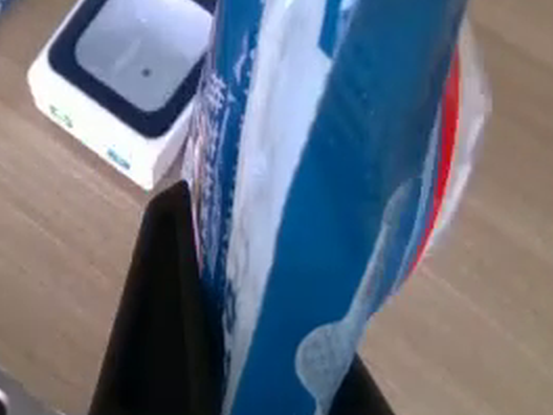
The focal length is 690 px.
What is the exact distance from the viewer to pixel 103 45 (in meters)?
0.38

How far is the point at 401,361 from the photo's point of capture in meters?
0.42

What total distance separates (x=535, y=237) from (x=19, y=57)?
0.34 meters

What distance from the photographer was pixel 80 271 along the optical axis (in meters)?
0.40

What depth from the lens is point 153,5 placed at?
38.7cm

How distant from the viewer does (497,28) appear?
1.577ft

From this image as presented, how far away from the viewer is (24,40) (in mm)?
432

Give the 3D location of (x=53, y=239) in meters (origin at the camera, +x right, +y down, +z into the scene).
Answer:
(-0.136, 0.019, 0.406)

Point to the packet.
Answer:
(319, 191)

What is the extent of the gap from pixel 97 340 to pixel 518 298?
0.837ft

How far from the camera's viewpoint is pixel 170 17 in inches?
15.30

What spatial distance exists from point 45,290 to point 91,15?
0.16 metres

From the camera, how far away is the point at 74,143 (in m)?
0.42

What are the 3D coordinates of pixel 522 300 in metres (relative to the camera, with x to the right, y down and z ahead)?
(0.146, 0.057, 0.445)
